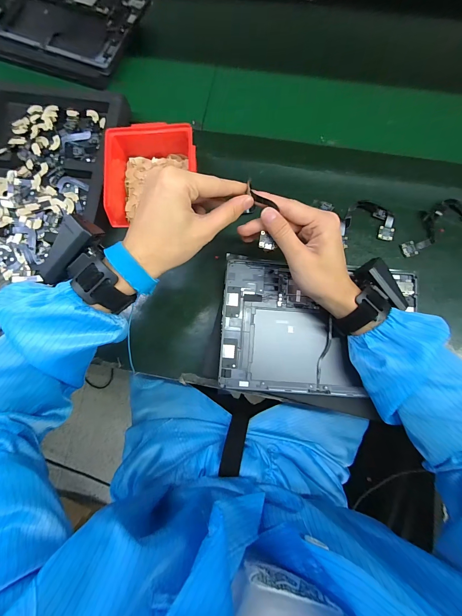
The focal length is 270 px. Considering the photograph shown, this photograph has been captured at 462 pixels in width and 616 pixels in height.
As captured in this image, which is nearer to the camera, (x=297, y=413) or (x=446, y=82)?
(x=297, y=413)

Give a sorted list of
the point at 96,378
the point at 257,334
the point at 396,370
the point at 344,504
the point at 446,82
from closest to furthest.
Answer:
the point at 396,370
the point at 257,334
the point at 344,504
the point at 446,82
the point at 96,378

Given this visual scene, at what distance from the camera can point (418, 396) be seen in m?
0.29

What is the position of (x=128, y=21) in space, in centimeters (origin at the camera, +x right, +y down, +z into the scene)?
(-17.2, -48.2, 45.4)

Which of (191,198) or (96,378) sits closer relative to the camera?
(191,198)

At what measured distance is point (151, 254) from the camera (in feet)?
0.81

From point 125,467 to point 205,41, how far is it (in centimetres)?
88.5

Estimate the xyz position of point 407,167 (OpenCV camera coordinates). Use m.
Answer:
(0.250, -0.199, 0.382)

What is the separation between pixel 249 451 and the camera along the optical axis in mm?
436

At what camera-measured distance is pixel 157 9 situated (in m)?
0.48

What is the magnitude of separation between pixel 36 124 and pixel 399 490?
108.0 cm

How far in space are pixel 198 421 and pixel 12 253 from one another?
1.328 feet

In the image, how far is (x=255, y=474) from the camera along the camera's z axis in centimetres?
40.9

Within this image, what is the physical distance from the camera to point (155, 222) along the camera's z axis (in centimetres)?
24.1

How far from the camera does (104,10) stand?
46.4cm

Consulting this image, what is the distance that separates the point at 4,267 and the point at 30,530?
350 mm

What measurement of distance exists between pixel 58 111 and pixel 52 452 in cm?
114.0

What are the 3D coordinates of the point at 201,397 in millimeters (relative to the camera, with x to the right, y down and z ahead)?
(-57, 171, 518)

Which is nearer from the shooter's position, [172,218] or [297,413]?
[172,218]

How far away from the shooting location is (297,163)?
0.42 meters

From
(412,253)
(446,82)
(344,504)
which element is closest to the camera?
(412,253)

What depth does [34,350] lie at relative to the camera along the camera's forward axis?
0.23 meters

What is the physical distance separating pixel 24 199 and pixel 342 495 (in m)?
0.70
